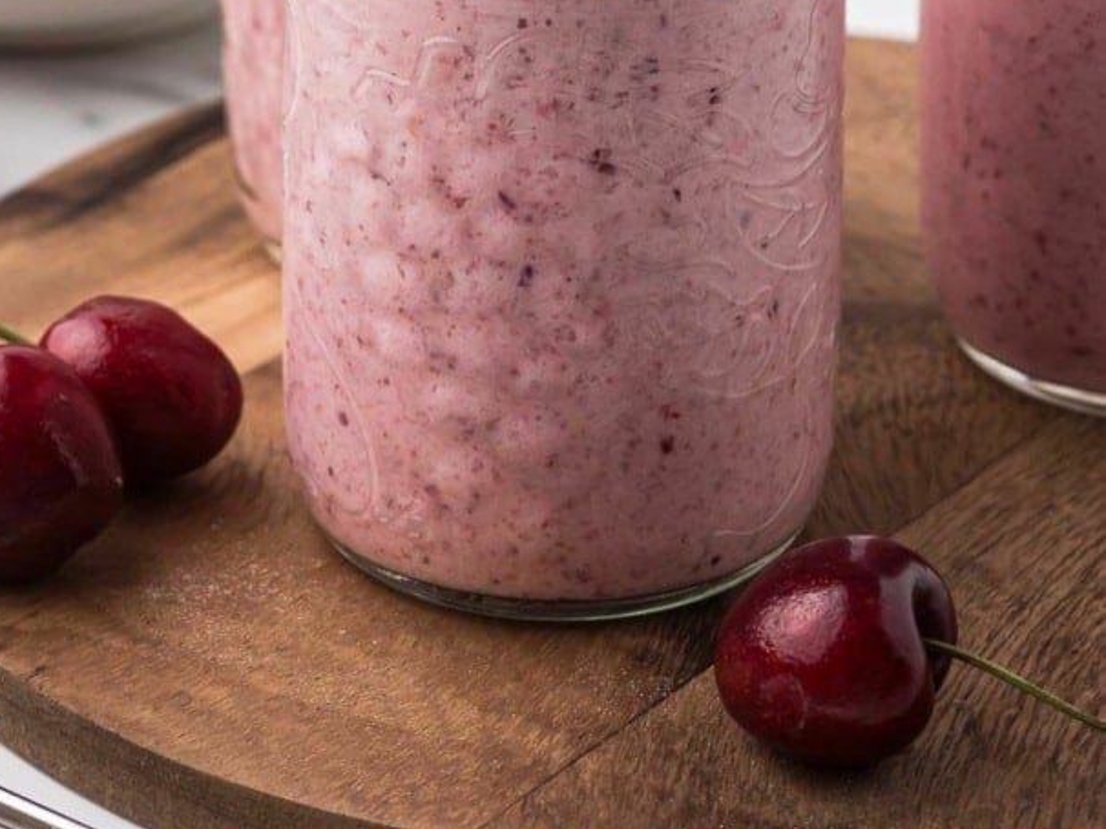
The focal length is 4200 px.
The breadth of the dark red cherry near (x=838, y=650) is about 1.0in.
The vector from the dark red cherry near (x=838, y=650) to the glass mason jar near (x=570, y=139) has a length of 2.6in.
